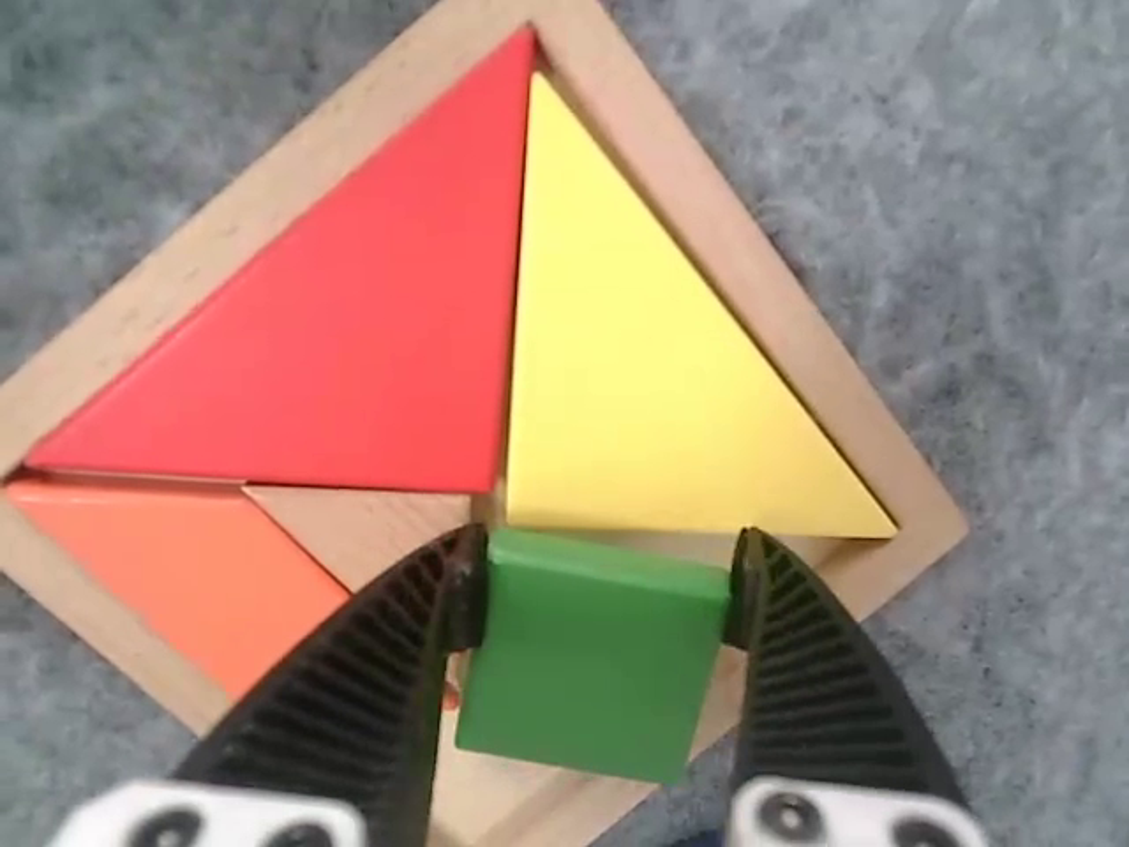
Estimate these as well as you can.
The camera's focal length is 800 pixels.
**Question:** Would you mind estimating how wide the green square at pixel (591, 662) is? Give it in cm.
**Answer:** 3.4 cm.

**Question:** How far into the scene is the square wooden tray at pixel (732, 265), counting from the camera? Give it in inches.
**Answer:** 5.0 in.

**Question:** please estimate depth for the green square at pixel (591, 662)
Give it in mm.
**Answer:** 119 mm.

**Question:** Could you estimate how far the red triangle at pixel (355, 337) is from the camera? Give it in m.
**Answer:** 0.118 m.

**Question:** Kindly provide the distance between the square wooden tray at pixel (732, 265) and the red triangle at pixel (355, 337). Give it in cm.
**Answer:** 5.9 cm.

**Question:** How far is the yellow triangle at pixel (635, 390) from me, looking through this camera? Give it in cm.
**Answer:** 12.6 cm.

